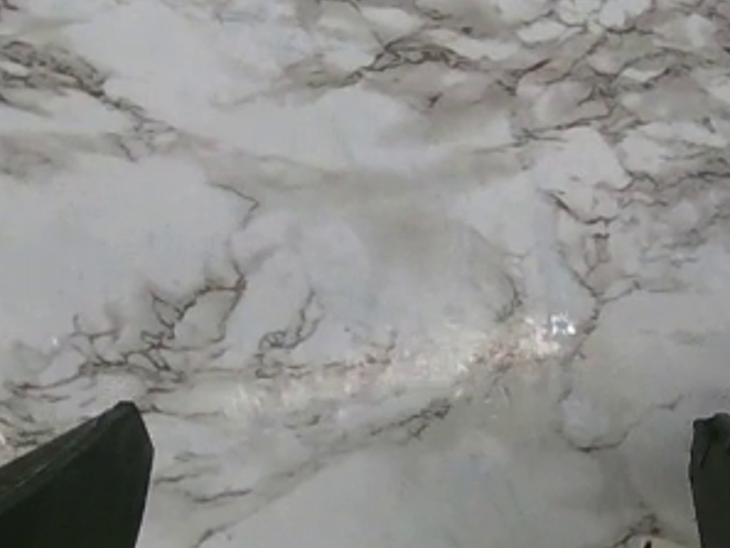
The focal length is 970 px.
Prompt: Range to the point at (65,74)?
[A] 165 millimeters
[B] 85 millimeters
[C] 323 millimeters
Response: C

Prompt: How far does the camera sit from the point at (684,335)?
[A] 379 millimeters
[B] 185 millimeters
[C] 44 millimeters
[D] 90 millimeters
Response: A

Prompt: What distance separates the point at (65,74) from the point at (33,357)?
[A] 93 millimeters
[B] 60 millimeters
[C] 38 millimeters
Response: A

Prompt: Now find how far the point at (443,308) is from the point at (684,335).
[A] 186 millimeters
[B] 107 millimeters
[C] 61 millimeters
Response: B

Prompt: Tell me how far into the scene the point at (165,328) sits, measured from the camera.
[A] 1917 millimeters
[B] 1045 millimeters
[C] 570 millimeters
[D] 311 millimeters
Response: D

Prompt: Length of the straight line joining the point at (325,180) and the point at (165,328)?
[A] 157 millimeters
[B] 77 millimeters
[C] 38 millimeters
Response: B

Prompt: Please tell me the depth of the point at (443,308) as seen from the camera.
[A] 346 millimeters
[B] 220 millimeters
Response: A

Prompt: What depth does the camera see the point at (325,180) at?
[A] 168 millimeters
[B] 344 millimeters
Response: B

